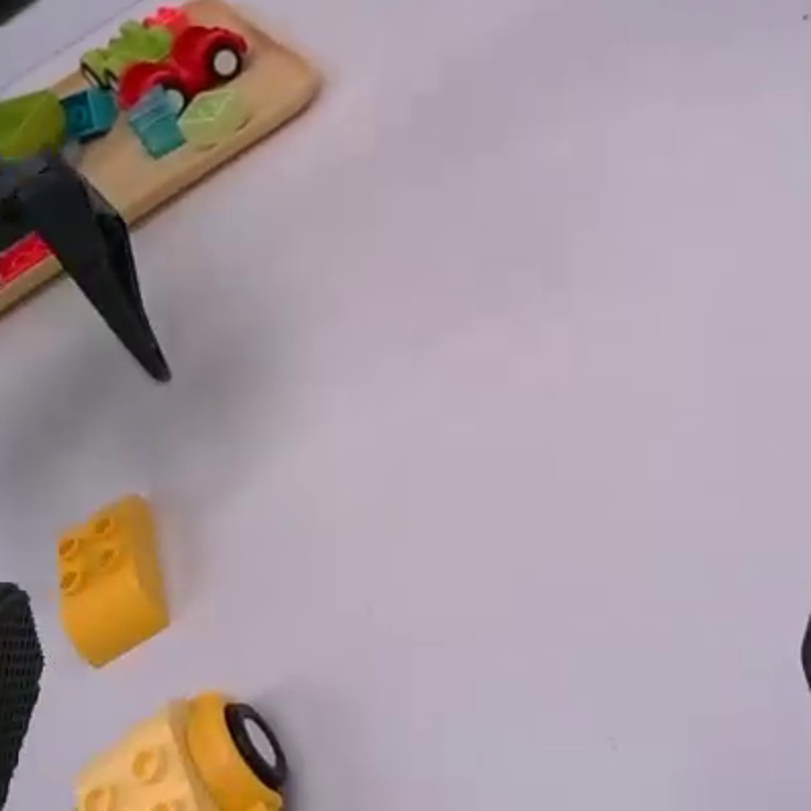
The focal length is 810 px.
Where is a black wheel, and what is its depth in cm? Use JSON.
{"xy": [254, 738], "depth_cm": 24.5}
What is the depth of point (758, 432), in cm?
26.1
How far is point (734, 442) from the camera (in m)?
0.262
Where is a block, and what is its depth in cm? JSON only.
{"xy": [109, 566], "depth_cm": 29.4}
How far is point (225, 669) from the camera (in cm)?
27.7
